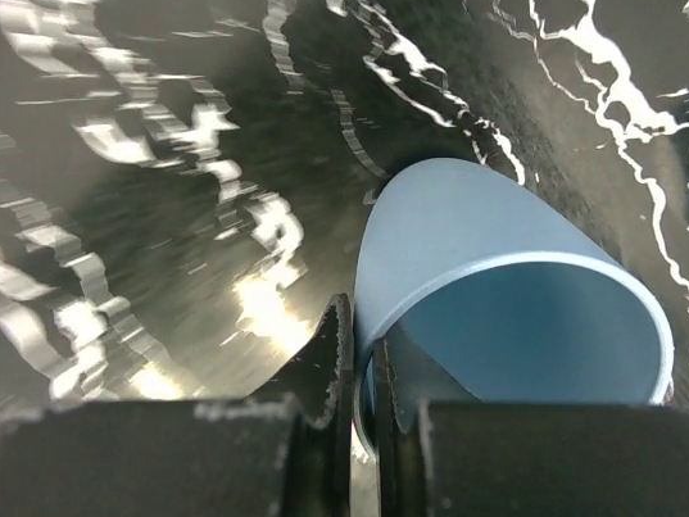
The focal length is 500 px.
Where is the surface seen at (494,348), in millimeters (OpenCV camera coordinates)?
(49, 29, 161)

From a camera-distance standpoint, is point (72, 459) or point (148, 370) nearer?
point (72, 459)

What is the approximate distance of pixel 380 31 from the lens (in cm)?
19.2

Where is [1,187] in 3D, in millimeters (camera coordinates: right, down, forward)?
(-146, -30, 219)

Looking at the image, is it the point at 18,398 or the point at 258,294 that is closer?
the point at 258,294

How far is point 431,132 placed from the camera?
205mm

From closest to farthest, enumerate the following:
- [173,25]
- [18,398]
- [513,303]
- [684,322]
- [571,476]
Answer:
[571,476], [513,303], [173,25], [684,322], [18,398]

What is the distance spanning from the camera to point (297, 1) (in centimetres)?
19.0

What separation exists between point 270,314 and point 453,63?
0.136 metres

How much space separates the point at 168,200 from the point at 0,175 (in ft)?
0.232

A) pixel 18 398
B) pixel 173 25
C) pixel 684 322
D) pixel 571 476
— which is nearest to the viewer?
pixel 571 476

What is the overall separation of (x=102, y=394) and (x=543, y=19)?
0.262m

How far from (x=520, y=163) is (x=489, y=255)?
0.125m

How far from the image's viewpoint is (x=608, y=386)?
125 mm

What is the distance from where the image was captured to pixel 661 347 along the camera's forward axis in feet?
0.358

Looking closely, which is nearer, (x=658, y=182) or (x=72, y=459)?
(x=72, y=459)

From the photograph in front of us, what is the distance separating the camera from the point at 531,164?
0.208 metres

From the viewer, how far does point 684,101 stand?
0.644ft

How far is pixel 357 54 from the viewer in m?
0.195

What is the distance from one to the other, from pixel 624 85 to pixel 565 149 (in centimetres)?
3.4

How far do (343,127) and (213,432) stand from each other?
0.184 meters

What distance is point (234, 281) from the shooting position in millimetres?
231

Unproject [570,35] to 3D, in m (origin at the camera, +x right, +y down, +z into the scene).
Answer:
(0.089, -0.088, 0.190)
